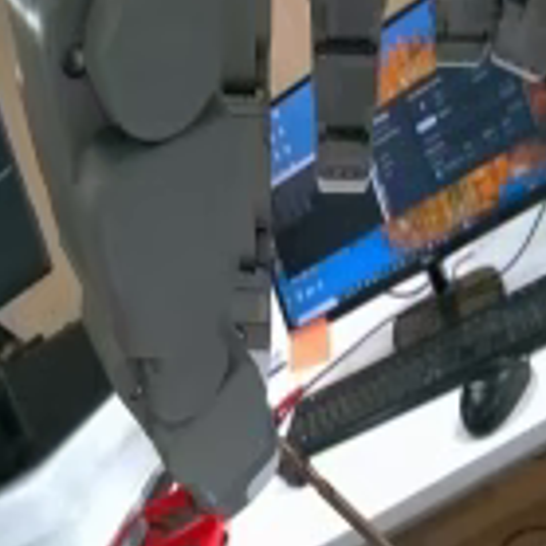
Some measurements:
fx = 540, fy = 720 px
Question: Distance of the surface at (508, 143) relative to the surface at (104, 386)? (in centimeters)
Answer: around 89.6 cm

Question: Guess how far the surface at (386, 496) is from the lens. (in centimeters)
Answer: around 60.1 cm

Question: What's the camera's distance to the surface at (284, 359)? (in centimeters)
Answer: around 127.3 cm

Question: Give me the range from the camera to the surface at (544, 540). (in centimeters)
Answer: around 152.7 cm

